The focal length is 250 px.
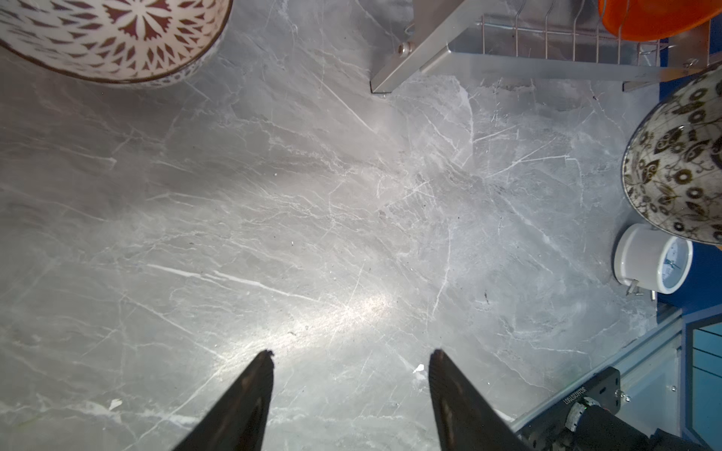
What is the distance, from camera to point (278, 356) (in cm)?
20.7

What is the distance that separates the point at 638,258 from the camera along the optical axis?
0.342 m

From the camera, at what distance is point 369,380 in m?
0.239

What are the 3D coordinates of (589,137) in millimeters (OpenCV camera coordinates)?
(307, -102, 328)

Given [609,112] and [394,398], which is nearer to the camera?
[394,398]

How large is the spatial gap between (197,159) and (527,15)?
1.167 ft

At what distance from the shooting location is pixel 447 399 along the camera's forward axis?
0.256 feet

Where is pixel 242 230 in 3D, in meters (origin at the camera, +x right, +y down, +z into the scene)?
(-0.083, 0.006, 0.190)

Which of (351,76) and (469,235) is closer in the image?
(351,76)

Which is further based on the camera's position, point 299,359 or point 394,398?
point 394,398

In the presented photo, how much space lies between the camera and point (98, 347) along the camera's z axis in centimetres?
16.5

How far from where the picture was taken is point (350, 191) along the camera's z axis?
8.59 inches

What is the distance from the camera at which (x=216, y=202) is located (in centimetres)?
18.3

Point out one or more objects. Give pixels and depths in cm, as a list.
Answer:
- white lattice-patterned bowl (113, 38): 14.6 cm

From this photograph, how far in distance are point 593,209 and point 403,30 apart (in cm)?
33.8

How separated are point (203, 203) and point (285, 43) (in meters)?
0.127

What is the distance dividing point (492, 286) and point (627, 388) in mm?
365

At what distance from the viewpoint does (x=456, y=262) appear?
26.5 centimetres
